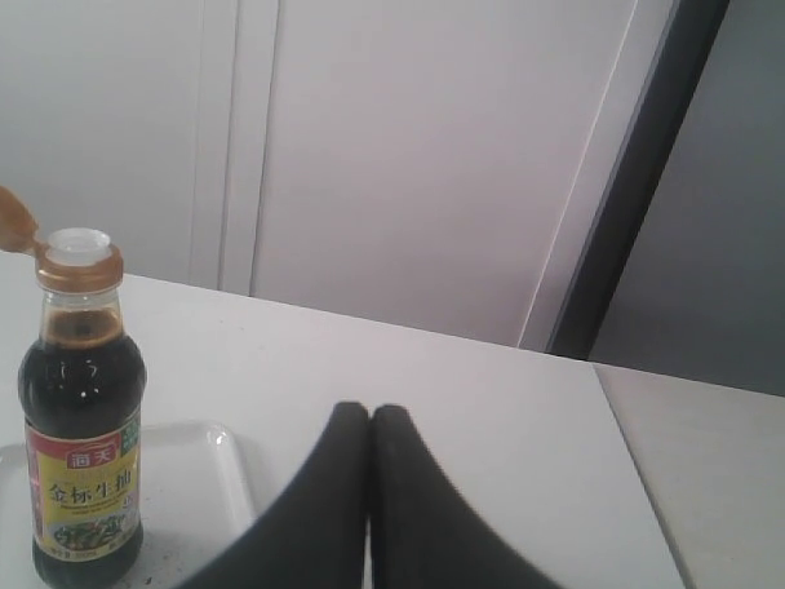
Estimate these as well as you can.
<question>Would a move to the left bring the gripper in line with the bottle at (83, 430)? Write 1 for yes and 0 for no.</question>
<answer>1</answer>
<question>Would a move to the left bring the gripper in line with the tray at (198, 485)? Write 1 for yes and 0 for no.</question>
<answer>1</answer>
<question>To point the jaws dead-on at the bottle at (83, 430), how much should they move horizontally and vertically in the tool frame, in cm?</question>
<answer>Move 15.5 cm left and 12.8 cm down.</answer>
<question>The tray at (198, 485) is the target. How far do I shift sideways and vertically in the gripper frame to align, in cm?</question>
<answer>Move 13.2 cm left and 25.6 cm down.</answer>
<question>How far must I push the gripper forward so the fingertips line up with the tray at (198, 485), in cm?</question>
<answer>That'd be 31.9 cm.</answer>
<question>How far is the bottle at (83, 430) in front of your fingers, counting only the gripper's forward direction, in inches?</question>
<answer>About 8.0 in, forward only.</answer>
